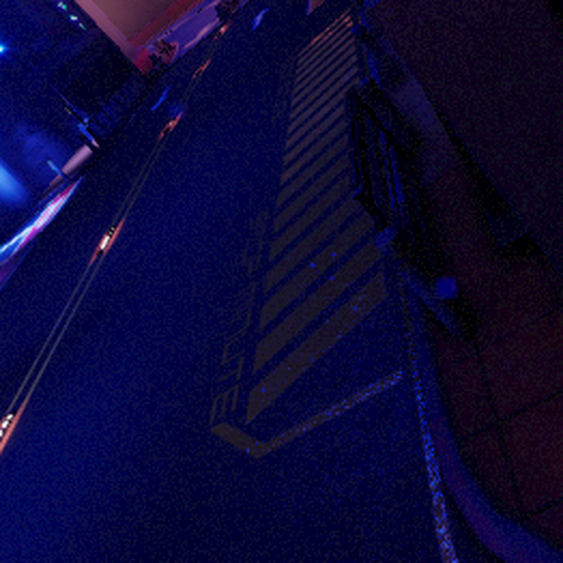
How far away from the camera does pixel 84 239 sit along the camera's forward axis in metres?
18.7

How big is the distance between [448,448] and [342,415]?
1452 mm

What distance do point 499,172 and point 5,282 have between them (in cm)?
2083

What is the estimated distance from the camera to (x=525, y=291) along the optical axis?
5332 millimetres

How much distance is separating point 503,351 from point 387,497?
4.39 ft

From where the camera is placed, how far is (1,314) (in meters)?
18.9

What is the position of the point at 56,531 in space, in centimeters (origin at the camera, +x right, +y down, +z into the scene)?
(-251, 272, 822)

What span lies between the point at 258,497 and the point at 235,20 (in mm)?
30498

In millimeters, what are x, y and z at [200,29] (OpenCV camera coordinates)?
(-5091, -16079, 41656)

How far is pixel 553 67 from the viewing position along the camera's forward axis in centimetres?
334

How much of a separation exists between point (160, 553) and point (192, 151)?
495 inches

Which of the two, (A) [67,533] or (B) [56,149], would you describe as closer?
(A) [67,533]

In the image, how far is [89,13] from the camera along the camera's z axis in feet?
129

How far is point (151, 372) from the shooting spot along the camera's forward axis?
9.52 m

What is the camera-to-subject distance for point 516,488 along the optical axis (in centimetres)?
426

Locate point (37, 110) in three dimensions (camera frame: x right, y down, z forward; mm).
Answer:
(-12364, -8820, 34167)

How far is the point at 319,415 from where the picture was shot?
638cm

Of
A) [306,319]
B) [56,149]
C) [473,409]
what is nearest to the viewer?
[473,409]

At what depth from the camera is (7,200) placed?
98.5 ft

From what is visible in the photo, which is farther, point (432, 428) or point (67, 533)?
point (67, 533)

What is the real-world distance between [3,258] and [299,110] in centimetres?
1654

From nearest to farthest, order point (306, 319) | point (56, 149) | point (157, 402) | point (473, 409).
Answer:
1. point (473, 409)
2. point (306, 319)
3. point (157, 402)
4. point (56, 149)
